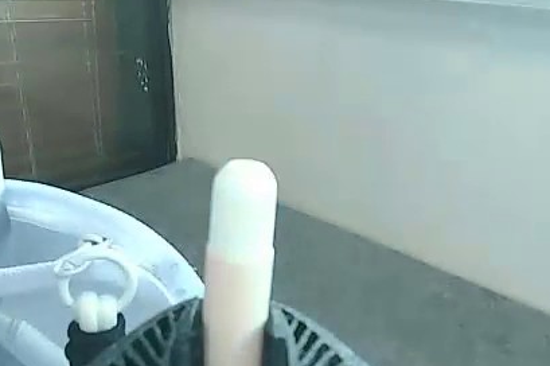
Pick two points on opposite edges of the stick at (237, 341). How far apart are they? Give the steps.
True size ≈ 1.1 cm
Opposite edges: (205, 340), (263, 343)
Size in the image = √((263 - 205)² + (343 - 340)²) = 58 px
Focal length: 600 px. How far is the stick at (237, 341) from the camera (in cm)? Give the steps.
Distance = focal length · true size / size in the image = 600 · 1.1 / 58 = 11.4 cm
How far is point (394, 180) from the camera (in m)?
0.586
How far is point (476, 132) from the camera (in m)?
0.508
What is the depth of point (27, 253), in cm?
22.7
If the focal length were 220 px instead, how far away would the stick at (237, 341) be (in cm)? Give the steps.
Distance = focal length · true size / size in the image = 220 · 1.1 / 58 = 4.2 cm
